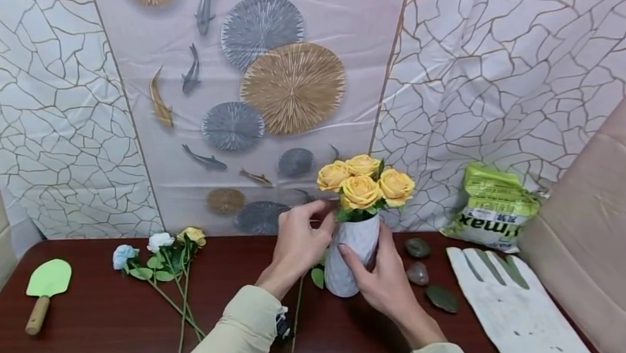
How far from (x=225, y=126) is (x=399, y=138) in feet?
0.953

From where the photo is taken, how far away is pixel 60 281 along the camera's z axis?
0.618m

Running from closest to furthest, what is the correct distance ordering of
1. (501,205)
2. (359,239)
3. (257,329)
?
(257,329)
(359,239)
(501,205)

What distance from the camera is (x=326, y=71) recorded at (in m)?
0.545

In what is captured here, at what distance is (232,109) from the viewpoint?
56.0 centimetres

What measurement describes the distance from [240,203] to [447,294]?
40.6cm

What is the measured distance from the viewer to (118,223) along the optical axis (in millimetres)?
714

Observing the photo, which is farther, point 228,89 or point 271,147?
point 271,147

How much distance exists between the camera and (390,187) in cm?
53.6

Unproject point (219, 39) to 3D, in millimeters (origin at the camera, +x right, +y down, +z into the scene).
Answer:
(-122, -201, 485)

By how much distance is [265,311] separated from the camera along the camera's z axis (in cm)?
45.5

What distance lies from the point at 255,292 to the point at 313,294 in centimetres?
23.2

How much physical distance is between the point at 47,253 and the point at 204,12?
628 mm

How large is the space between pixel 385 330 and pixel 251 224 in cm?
32.1

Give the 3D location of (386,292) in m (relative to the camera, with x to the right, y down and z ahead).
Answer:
(0.101, 0.181, 0.557)

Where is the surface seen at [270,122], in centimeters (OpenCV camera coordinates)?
(-6.6, -9.2, 58.2)

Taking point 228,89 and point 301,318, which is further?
point 301,318

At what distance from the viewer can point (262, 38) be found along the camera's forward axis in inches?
19.45

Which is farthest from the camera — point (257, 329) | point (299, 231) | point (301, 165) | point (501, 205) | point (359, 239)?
point (501, 205)

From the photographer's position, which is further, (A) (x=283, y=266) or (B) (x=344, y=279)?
(B) (x=344, y=279)

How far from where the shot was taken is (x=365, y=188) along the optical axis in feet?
1.720

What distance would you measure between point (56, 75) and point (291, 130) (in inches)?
14.48

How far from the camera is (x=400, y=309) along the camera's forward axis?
545mm
